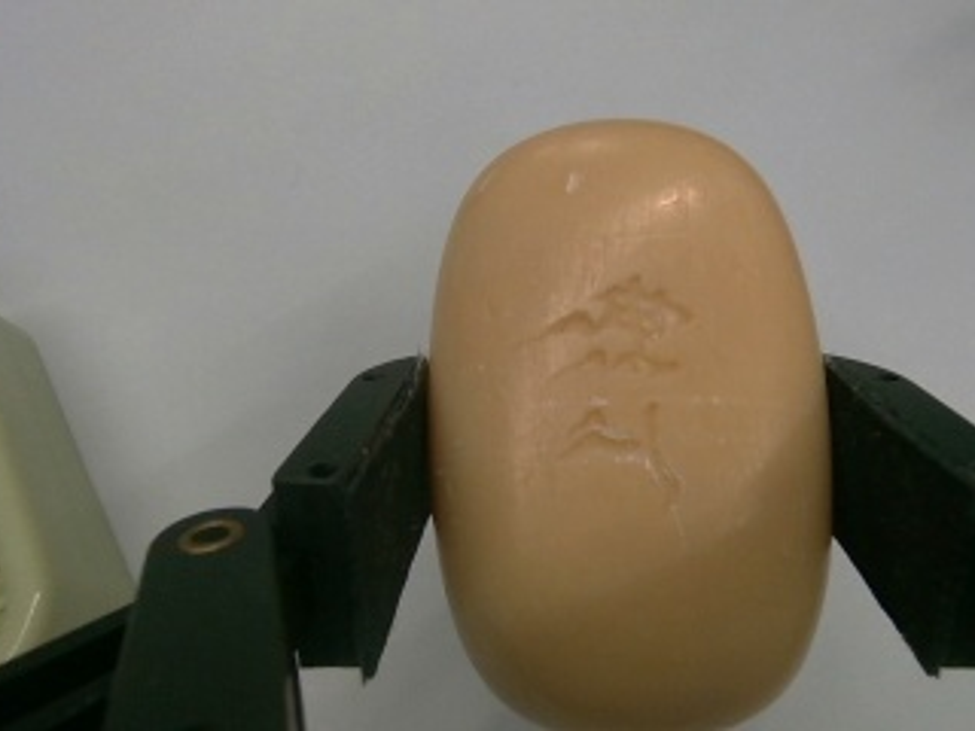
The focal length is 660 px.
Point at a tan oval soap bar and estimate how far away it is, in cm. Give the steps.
Location: (629, 430)
Endpoints: (433, 431), (823, 420)
Size in pixels = √((823 - 433)² + (431 - 420)²) = 390 px
Actual size ≈ 5.1 cm
Depth = focal length · actual size / size in pixels = 660 · 5.1 / 390 = 8.6 cm
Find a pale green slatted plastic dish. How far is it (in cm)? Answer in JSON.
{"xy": [16, 565], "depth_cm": 12.8}
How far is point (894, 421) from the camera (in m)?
0.08
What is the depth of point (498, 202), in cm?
9.1
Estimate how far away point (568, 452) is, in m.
0.08
